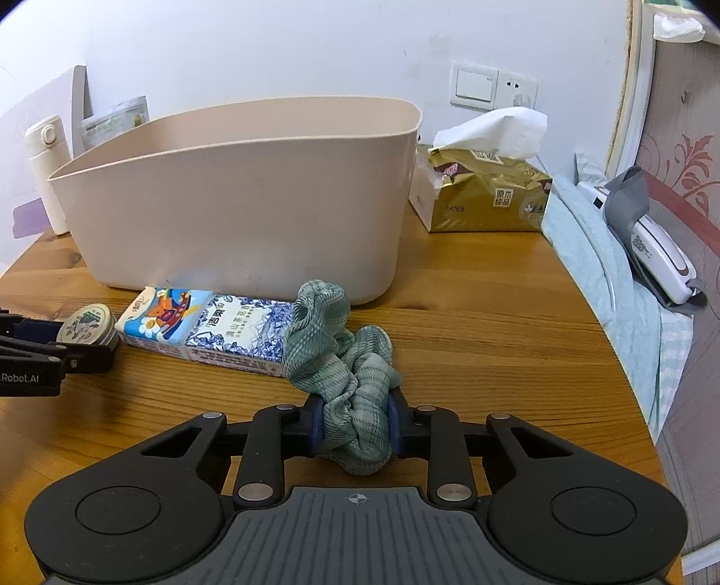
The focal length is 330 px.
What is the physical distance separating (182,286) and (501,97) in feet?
2.05

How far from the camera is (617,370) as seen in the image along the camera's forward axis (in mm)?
189

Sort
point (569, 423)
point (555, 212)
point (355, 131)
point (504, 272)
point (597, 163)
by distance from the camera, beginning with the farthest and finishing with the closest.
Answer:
point (597, 163) → point (555, 212) → point (355, 131) → point (504, 272) → point (569, 423)

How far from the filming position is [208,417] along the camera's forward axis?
0.288 ft

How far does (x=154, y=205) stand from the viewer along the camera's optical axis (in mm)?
162

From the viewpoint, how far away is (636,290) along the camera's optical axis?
33.7cm

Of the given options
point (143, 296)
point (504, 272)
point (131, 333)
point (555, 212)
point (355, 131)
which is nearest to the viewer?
point (131, 333)

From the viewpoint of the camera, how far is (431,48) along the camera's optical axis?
44.8 cm

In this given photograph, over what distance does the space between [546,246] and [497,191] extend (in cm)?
8.5

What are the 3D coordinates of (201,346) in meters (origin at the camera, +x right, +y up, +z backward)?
(-0.089, -0.017, -0.176)

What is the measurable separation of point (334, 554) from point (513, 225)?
13.53 inches

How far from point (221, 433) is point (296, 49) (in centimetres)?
64.0

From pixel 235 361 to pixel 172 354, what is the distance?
0.164 ft

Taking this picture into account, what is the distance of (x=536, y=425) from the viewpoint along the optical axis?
0.538ft

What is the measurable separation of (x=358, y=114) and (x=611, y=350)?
1.021 ft

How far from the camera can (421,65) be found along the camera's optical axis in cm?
47.5

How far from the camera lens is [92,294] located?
9.64 inches

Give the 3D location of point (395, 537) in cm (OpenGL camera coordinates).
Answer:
(0.6, -3.6, -4.6)

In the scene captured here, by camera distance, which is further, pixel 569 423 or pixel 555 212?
pixel 555 212

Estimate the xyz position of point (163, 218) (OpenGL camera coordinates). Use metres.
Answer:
(-0.115, 0.058, -0.170)

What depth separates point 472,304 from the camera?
0.778ft

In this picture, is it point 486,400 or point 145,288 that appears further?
point 145,288

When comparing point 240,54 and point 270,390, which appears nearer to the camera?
point 270,390
